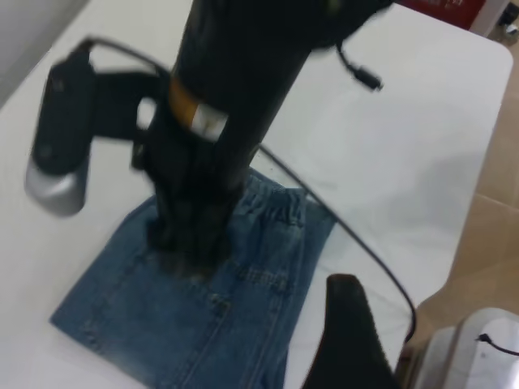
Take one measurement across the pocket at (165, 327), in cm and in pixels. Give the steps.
Actual span: about 12.2 cm
Endpoints: (112, 291), (204, 354)
Span in pixels = sqrt((204 - 112)^2 + (354 - 291)^2) = 112 px
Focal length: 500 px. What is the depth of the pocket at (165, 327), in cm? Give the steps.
Distance = focal length * actual span / span in pixels = 500 * 12.2 / 112 = 54.5 cm
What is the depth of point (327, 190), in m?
0.65
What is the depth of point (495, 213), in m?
1.86
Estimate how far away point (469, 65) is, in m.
0.75
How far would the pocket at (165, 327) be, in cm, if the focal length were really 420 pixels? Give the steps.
Distance = focal length * actual span / span in pixels = 420 * 12.2 / 112 = 45.8 cm
